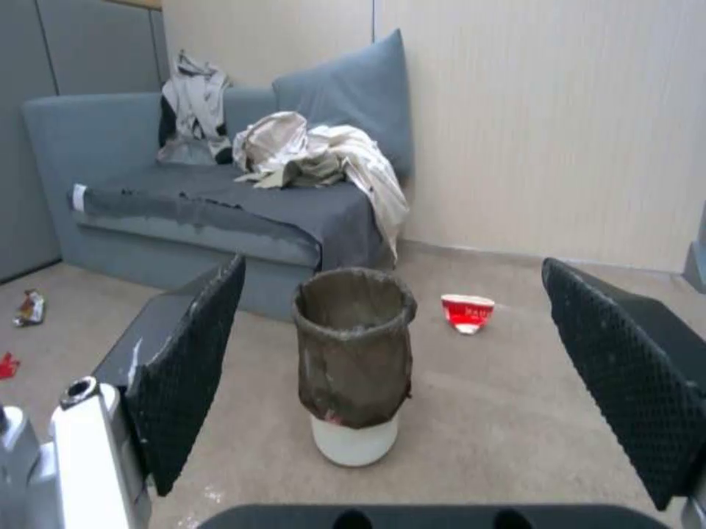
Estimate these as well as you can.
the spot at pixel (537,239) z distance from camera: 1.565 m
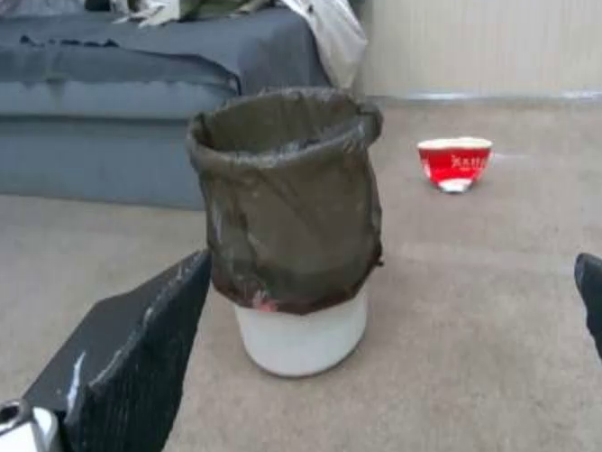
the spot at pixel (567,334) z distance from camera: 0.587 m
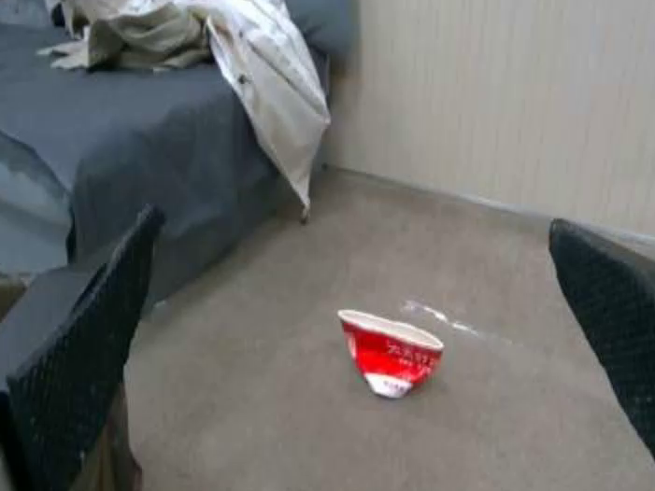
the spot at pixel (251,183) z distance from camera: 0.958 m
